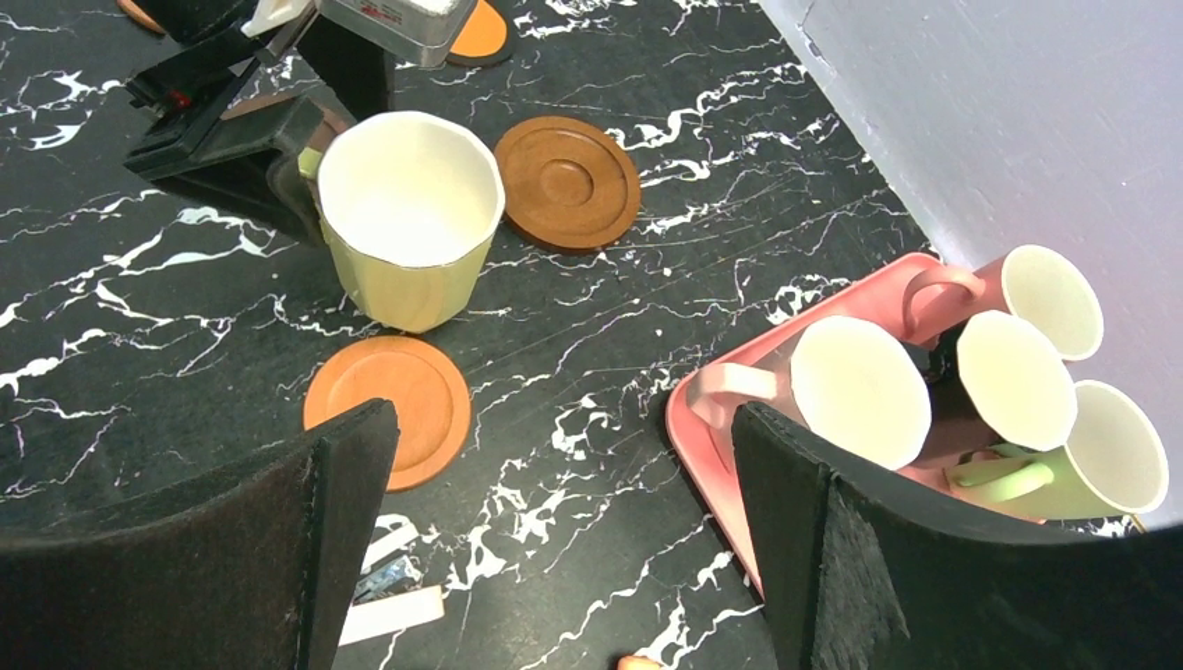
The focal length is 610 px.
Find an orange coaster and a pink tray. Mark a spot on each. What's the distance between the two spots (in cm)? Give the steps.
Orange coaster: at (396, 369), depth ≈ 34.9 cm
Pink tray: at (868, 300), depth ≈ 47.6 cm
Offset across the image ≈ 33.4 cm
Depth offset = 47.6 − 34.9 = 12.7 cm
Total distance = √(offset across the image² + depth offset²) = √(33.4² + 12.7²) = 35.7 cm
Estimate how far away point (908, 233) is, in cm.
52.8
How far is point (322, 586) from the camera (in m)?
0.108
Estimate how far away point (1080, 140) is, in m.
0.436
